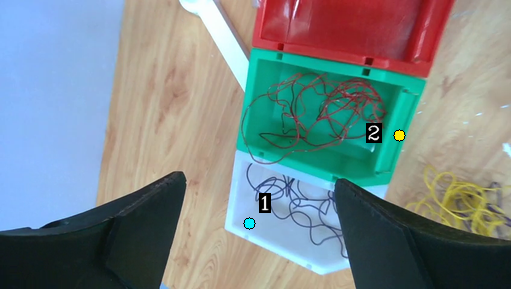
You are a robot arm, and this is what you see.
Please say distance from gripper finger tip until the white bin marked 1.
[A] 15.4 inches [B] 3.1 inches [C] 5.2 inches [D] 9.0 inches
D
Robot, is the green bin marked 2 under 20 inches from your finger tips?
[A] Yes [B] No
A
